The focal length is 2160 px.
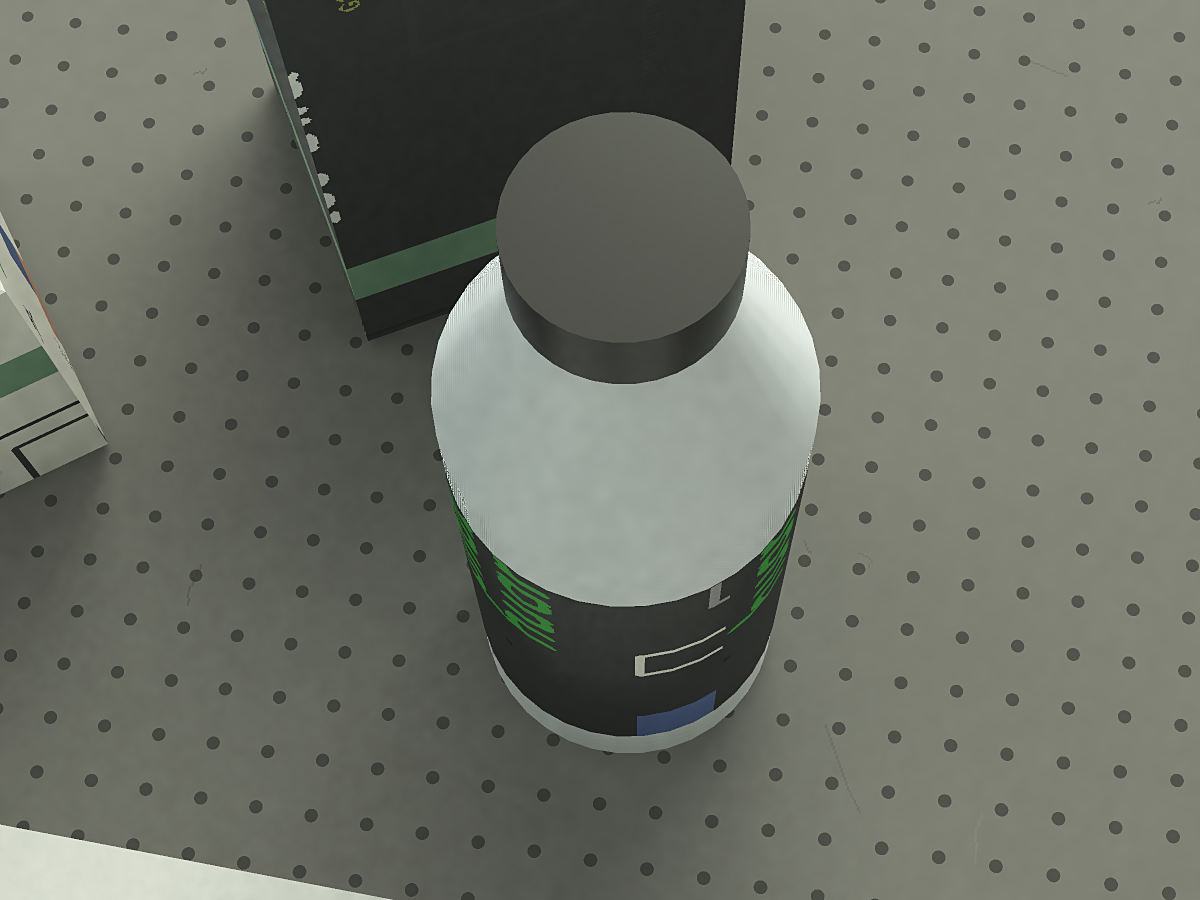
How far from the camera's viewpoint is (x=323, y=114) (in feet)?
1.139

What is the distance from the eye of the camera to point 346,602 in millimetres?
415

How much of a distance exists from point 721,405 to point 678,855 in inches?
5.74

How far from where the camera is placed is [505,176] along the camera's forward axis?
15.33 inches

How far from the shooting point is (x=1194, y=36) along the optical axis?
0.454 metres

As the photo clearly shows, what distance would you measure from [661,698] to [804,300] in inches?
4.14

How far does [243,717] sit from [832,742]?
0.111 meters

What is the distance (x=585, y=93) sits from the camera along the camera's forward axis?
1.221ft

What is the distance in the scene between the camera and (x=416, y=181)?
379 mm

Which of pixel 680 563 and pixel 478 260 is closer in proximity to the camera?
pixel 680 563

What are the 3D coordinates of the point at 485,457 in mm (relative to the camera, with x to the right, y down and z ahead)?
(-15, 1, 289)

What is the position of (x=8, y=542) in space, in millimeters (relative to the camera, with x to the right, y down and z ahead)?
(-115, 18, 420)

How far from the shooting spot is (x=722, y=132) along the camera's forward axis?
0.405 metres

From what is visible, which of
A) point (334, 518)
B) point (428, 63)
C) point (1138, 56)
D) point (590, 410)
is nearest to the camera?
point (590, 410)

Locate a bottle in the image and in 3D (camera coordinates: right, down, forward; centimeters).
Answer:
(626, 434), at (0.3, -0.2, 27.3)

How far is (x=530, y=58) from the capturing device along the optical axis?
0.355 m

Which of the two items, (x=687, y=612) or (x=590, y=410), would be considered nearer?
(x=590, y=410)

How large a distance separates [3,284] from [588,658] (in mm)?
117
